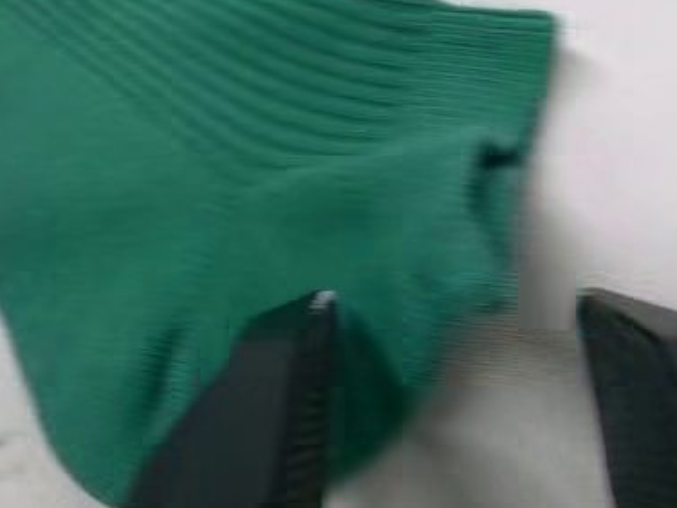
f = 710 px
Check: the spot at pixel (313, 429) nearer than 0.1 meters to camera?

Yes

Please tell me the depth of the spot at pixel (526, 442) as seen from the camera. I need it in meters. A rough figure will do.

0.09 meters

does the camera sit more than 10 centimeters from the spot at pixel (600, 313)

No

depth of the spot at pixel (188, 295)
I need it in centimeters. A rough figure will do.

11 centimeters

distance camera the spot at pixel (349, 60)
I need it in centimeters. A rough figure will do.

12 centimeters

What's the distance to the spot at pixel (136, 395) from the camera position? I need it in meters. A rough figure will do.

0.11 meters

